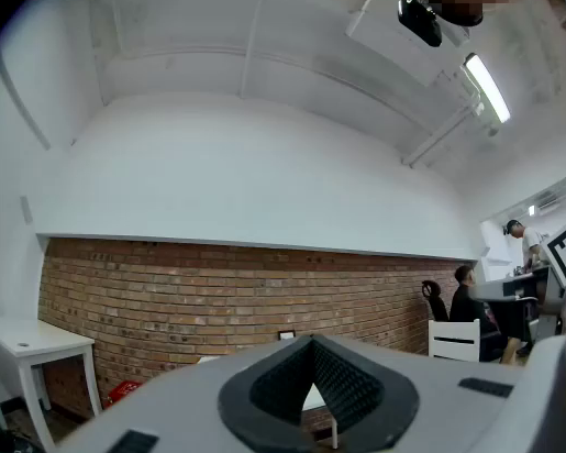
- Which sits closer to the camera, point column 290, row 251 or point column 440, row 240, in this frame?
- point column 290, row 251
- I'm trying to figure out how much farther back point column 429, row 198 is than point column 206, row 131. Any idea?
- 0.473 m
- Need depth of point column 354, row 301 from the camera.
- 1.095 m
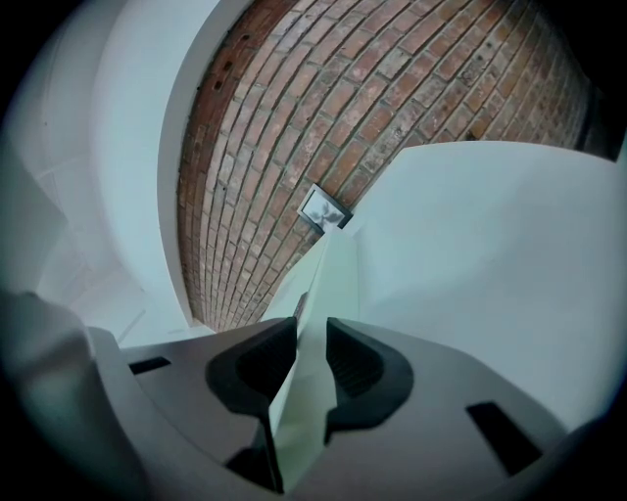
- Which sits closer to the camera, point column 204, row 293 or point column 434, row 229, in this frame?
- point column 434, row 229
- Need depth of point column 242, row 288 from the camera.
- 0.804 m
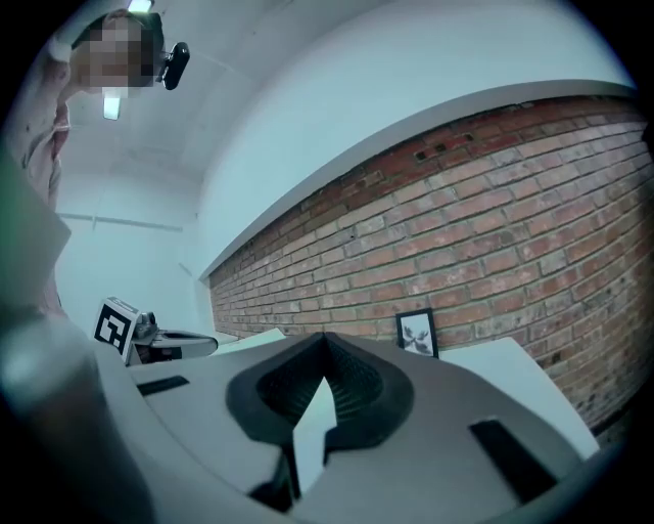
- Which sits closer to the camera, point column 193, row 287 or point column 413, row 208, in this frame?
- point column 413, row 208
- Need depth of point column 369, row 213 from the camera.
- 0.540 m
